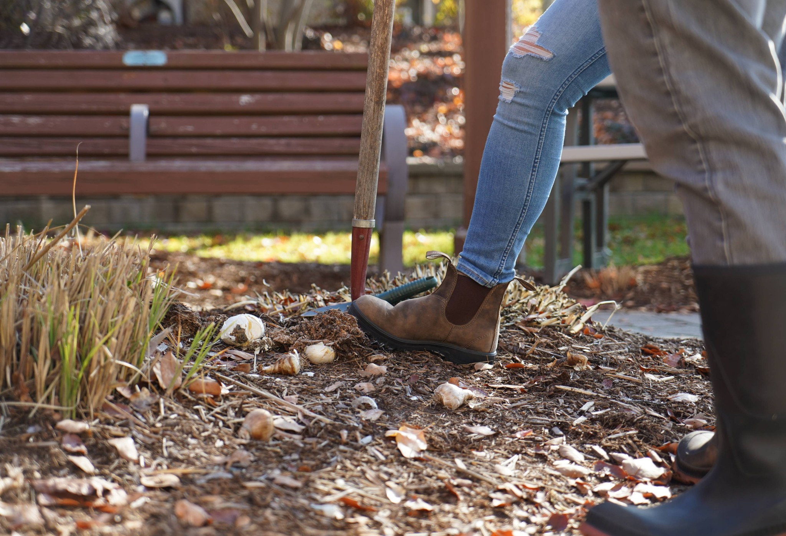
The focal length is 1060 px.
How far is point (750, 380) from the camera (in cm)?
149.3
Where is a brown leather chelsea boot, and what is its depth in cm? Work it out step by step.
Position in the image: (438, 319)
Edge pixels: (358, 320), (533, 289)
Size in the image = sqrt((533 - 358)**2 + (320 - 289)**2) = 178 px
Physical size ~ 32.0 cm
Distance from the camera = focal length * physical size / size in the image = 1060 * 32.0 / 178 = 190.6 cm
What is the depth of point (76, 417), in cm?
158.3
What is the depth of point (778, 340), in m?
1.49
